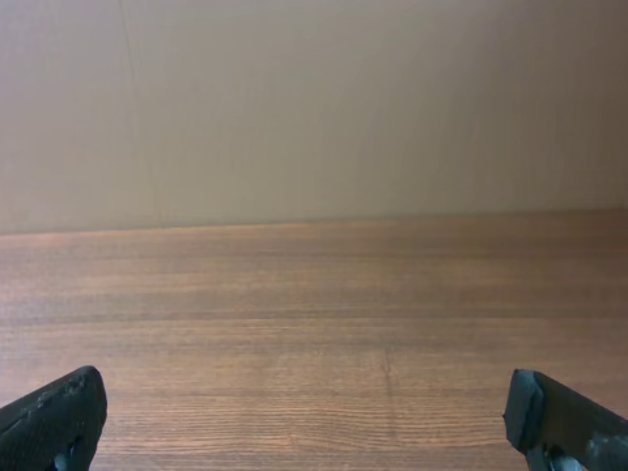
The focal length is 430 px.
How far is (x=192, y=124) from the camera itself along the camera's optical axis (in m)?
0.576

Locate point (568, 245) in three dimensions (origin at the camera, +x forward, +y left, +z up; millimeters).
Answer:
(532, -320, -12)

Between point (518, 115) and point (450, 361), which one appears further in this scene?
point (518, 115)

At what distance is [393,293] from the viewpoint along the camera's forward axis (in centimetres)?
45.3

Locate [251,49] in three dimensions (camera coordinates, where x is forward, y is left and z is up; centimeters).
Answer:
(53.5, 7.9, 23.6)

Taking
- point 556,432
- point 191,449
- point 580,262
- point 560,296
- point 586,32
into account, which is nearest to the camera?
point 556,432

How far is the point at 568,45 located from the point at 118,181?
63.2cm

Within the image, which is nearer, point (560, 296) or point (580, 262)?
point (560, 296)

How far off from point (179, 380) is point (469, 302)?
0.286m

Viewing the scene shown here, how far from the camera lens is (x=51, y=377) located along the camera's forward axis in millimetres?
361

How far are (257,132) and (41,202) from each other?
342 millimetres

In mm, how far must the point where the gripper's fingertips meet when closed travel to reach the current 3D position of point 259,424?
240

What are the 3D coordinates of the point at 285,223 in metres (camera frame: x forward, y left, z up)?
(0.630, 0.042, 0.018)

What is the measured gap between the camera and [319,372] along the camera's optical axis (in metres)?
0.354

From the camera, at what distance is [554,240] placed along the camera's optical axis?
1.786 feet

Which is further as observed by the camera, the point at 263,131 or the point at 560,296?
the point at 263,131

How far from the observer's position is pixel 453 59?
541 millimetres

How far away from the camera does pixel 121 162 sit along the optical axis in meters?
0.598

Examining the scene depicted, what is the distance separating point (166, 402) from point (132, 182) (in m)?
0.378

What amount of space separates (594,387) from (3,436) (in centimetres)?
38.2

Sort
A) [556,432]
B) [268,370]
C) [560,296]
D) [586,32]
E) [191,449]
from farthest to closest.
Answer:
[586,32]
[560,296]
[268,370]
[191,449]
[556,432]

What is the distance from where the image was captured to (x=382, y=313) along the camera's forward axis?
423mm

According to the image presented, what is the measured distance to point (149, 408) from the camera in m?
0.325

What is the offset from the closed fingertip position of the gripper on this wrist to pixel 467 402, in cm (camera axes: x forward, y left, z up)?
(22.4, -11.7, -9.1)

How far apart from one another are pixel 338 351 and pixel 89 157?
1.492ft

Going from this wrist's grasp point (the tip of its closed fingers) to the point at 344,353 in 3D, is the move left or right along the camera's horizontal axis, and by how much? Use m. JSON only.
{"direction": "right", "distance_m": 0.028}

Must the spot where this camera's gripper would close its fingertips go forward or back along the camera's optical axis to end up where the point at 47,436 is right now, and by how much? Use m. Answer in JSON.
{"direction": "back", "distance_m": 0.021}
